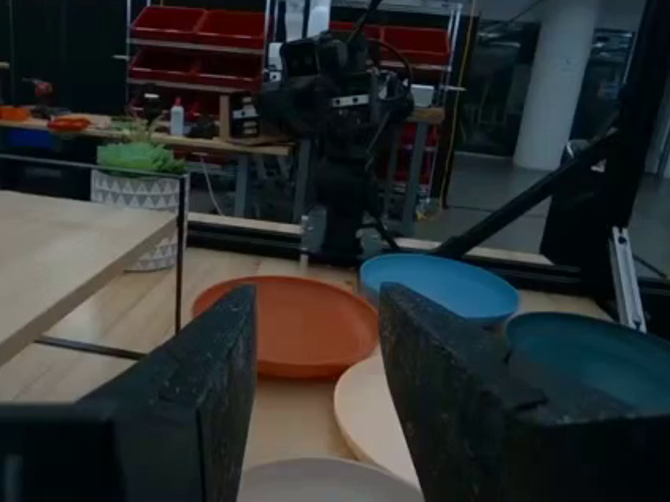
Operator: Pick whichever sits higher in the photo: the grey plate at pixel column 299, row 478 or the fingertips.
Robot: the fingertips
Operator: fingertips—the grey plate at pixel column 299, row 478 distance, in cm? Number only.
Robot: 28.7
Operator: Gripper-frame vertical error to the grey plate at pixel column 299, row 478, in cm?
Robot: down 22.9
